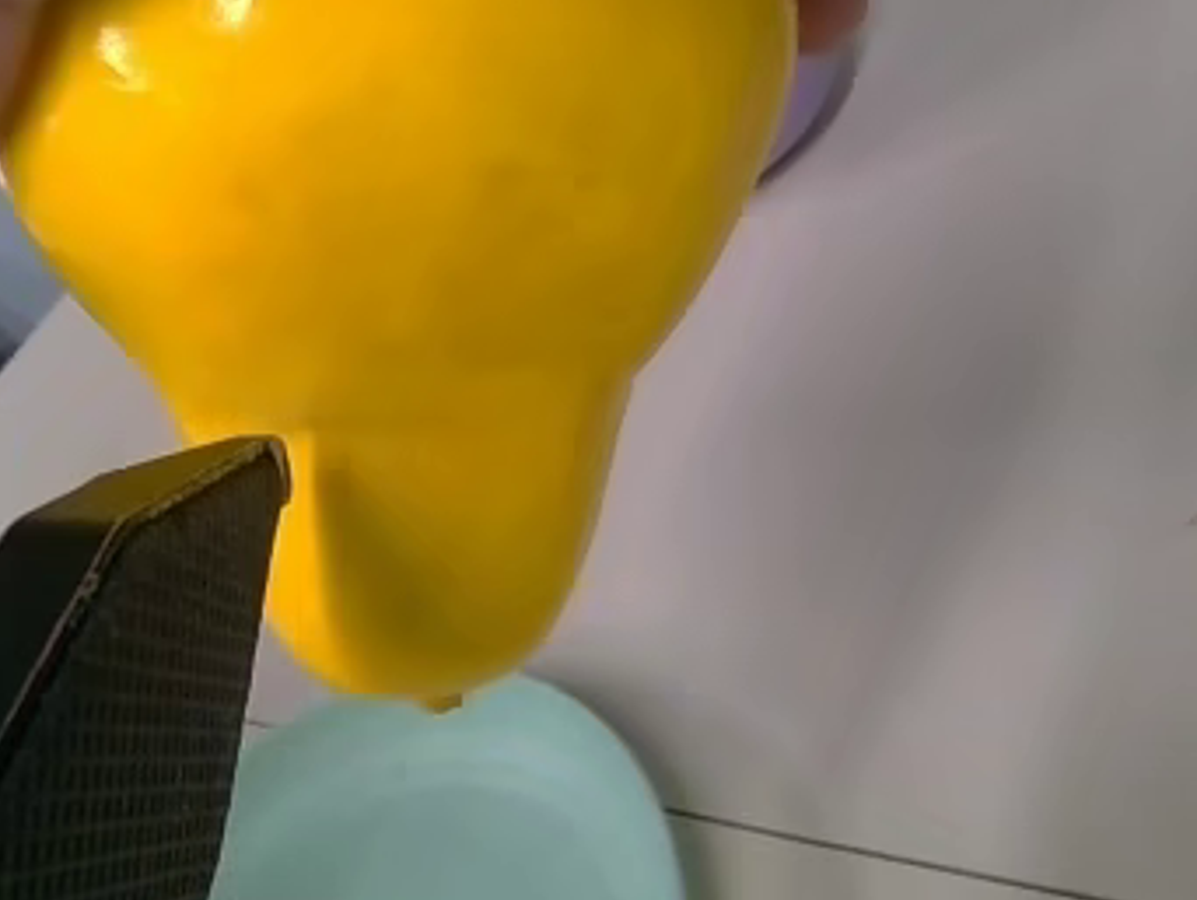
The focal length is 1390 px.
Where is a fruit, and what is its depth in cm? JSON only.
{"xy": [418, 208], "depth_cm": 9.3}
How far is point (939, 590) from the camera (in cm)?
32.6
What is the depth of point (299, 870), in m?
0.366
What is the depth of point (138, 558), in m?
0.075
